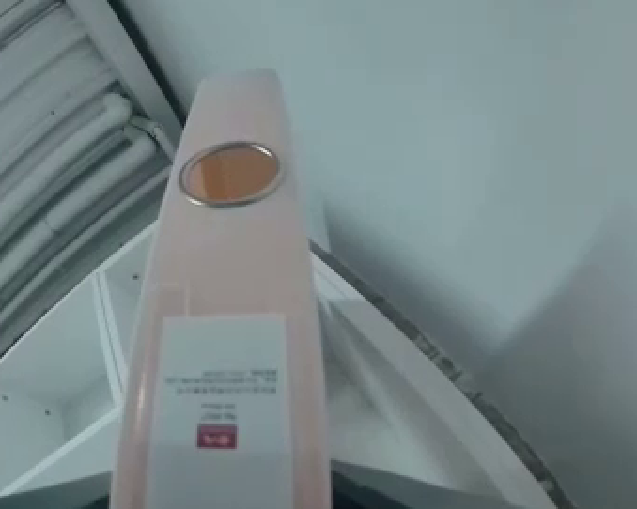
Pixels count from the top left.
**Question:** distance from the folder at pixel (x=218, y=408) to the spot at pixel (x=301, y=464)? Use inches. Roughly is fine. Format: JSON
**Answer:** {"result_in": 1}

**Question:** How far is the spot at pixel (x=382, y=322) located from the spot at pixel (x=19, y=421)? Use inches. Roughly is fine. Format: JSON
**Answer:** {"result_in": 30}

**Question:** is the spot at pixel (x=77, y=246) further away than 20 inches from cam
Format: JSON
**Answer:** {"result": true}

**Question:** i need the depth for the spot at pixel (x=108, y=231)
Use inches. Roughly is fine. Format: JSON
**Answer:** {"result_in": 37}

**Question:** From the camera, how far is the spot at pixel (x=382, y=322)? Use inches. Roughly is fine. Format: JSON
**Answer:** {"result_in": 11}

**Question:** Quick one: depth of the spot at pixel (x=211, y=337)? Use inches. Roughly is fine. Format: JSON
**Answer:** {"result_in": 3}

